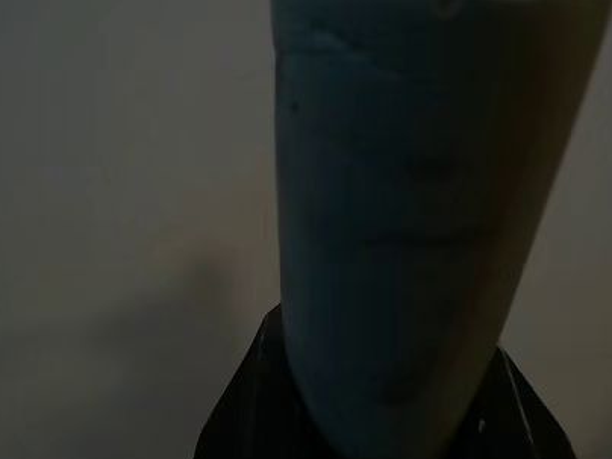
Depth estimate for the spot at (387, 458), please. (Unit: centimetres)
6.9
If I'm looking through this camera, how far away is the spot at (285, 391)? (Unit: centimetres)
6.8
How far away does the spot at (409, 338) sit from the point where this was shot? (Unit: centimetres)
5.9
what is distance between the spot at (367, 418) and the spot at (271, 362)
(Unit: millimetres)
13
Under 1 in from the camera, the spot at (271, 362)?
No.
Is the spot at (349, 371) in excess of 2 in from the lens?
Yes.
